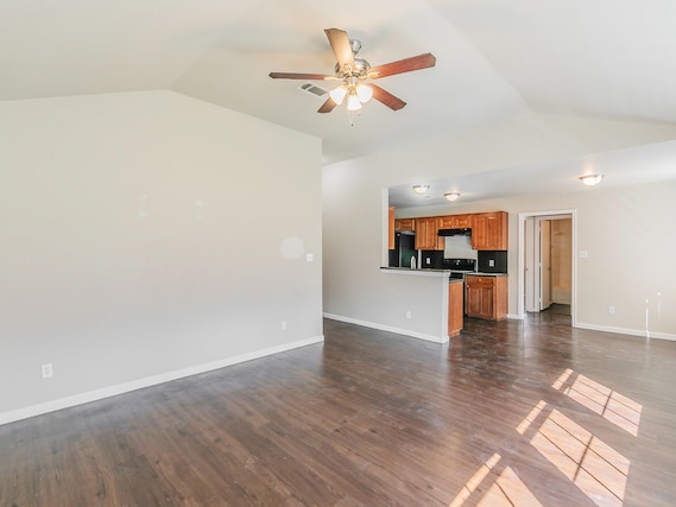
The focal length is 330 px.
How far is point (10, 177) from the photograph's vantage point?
263 cm

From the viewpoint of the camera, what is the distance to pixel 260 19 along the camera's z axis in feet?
7.79

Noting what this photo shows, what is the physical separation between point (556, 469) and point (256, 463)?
1878 mm

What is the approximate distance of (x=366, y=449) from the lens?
7.39 feet

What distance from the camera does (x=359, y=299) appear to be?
5.95 meters

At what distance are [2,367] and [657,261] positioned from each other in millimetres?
8054

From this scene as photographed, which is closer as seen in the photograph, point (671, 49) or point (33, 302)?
point (671, 49)

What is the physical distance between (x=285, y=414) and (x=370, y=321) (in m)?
3.20

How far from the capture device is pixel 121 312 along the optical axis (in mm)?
3162

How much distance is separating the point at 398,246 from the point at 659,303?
4.31 meters

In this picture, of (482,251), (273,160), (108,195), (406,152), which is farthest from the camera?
(482,251)

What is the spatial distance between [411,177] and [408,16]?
292 cm

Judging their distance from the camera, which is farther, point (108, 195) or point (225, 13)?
point (108, 195)

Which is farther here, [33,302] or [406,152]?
[406,152]

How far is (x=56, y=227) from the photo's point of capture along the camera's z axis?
9.27 ft

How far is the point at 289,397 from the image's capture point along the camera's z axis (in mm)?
3063

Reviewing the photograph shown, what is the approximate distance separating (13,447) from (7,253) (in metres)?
1.45

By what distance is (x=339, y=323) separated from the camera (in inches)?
238

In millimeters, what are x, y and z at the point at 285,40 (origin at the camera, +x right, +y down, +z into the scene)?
(-415, -1681, 2605)

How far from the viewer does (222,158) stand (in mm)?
3872

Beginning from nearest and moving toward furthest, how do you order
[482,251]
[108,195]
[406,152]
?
[108,195], [406,152], [482,251]

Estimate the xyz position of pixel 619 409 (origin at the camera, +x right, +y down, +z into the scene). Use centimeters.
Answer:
(239, 132, 285)

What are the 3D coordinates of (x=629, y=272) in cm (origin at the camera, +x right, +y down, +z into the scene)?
(469, 31, 541)
